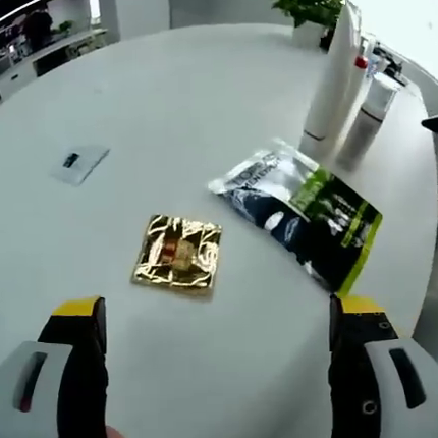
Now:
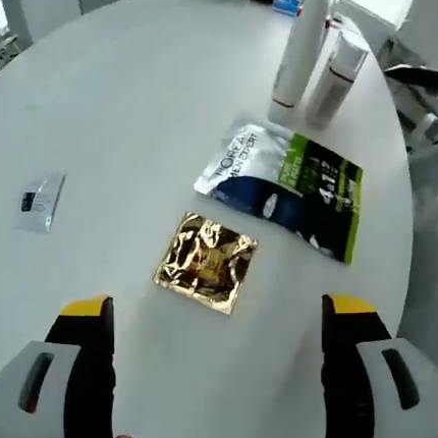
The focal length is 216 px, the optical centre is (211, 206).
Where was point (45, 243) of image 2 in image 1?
[69, 195]
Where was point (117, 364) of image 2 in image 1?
hidden
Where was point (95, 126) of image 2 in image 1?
[146, 120]
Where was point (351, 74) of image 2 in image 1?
[380, 114]
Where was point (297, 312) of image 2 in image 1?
[268, 331]
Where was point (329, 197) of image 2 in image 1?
[337, 229]
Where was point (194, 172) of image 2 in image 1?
[214, 175]
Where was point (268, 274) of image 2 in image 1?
[250, 282]
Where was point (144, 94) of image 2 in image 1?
[196, 106]
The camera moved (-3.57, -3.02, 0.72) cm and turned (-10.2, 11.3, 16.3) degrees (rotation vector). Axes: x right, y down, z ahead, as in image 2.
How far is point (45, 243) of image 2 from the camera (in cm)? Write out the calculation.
Same point in image 1: (69, 195)
Lens distortion: too large to triangulate
Depth: about 15.6 cm
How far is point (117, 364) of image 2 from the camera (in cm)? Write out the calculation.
Same point in image 1: hidden, so can't triangulate
Depth: about 12.2 cm
